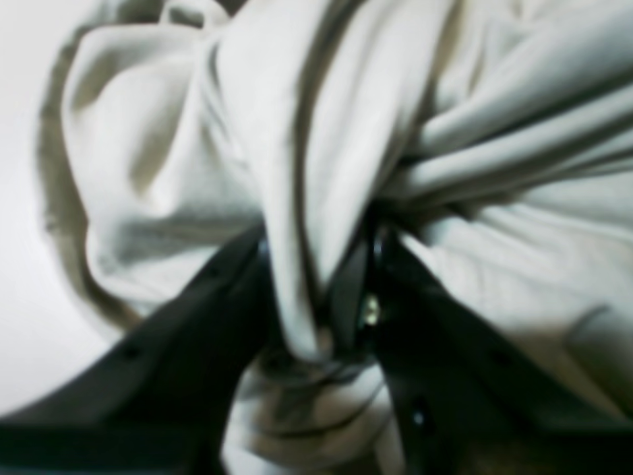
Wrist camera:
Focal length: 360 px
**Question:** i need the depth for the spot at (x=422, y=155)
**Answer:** About 10.6 cm

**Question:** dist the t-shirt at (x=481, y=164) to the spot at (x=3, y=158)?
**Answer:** About 16.7 cm

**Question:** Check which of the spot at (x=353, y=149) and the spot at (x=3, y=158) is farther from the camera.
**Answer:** The spot at (x=3, y=158)

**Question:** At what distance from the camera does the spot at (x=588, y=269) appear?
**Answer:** About 10.7 cm

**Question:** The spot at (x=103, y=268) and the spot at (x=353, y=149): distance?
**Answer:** About 8.6 cm

